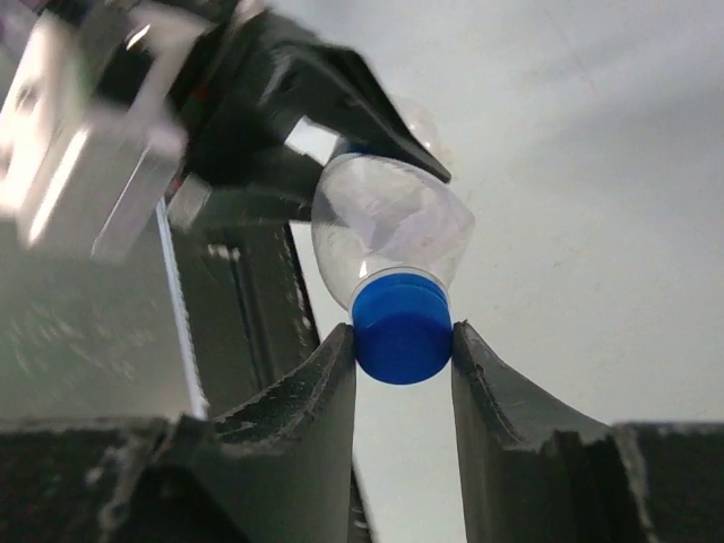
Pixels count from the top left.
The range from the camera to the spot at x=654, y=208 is 38.5 centimetres.
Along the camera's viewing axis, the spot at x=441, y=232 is 16.9 centimetres out.
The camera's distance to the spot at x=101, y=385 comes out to 50.0 centimetres.
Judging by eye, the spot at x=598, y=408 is 36.9 centimetres from the camera.
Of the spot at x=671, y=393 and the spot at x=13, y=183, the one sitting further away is the spot at x=671, y=393.
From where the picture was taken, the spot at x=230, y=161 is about 19.7 centimetres away.
